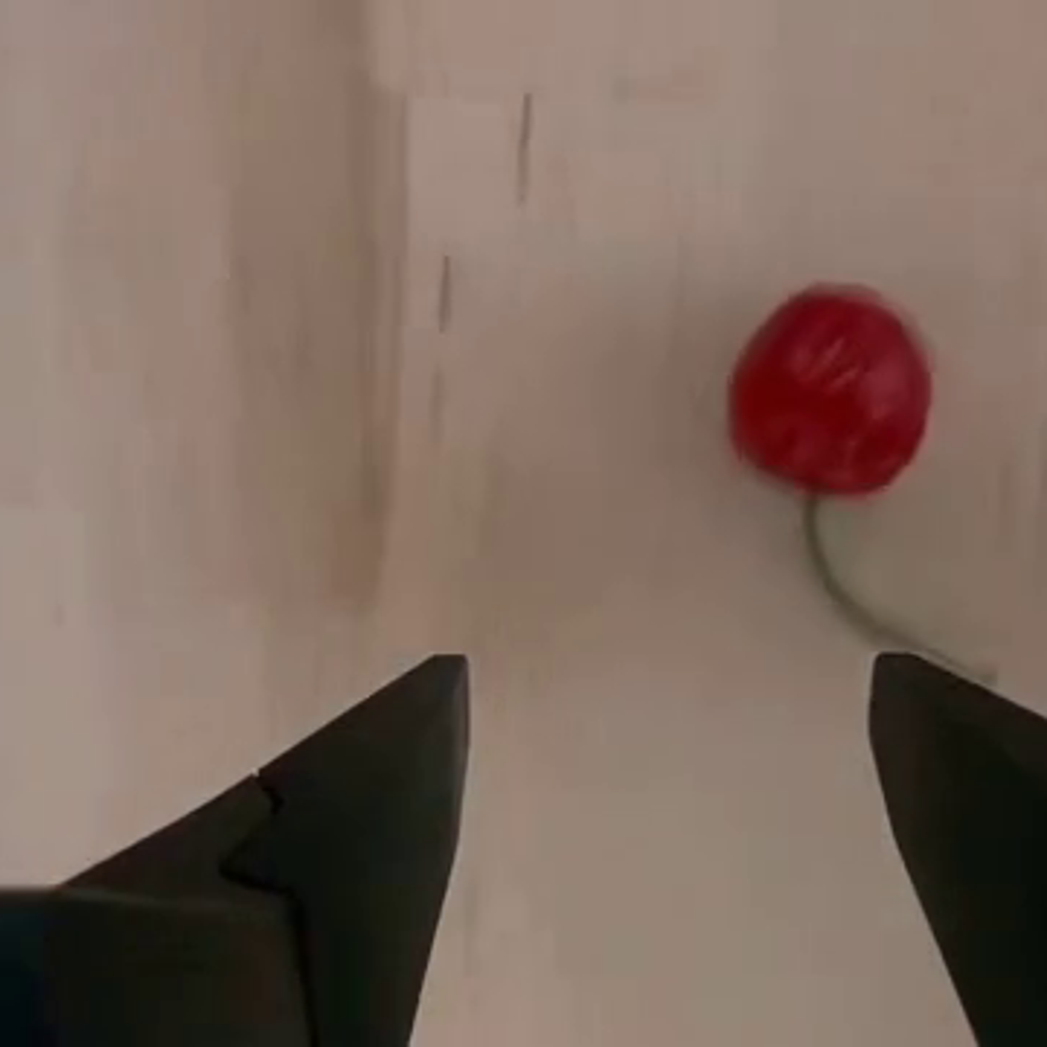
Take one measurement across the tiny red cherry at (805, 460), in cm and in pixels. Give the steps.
True size: about 2.0 cm
Opposite edges: (741, 457), (904, 467)
Size in pixels = sqrt((904 - 741)^2 + (467 - 457)^2) = 163 px
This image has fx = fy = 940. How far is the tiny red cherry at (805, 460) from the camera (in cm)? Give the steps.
Depth = focal length * true size / size in pixels = 940 * 2.0 / 163 = 11.5 cm
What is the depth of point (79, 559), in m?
0.144
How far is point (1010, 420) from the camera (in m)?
0.131
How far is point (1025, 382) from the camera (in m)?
0.130
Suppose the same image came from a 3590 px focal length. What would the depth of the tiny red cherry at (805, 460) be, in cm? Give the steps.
Depth = focal length * true size / size in pixels = 3590 * 2.0 / 163 = 44.0 cm
